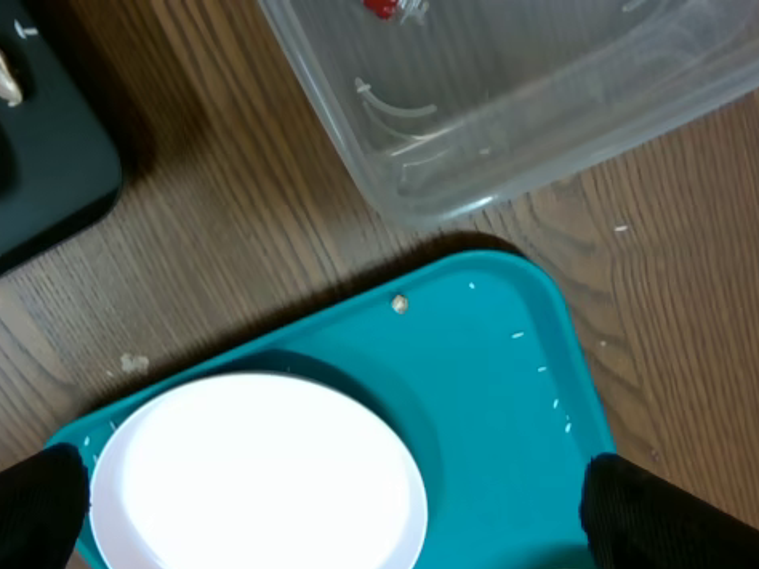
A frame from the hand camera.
does the gripper need to shift right to line up with the black tray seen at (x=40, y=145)
Yes or no? No
In the robot's wrist image, does the tool tip move up or down to aim at the large white round plate seen at (x=258, y=481)? Down
Lateral offset direction of the large white round plate seen at (x=258, y=481) relative to the TCP: left or right? Left
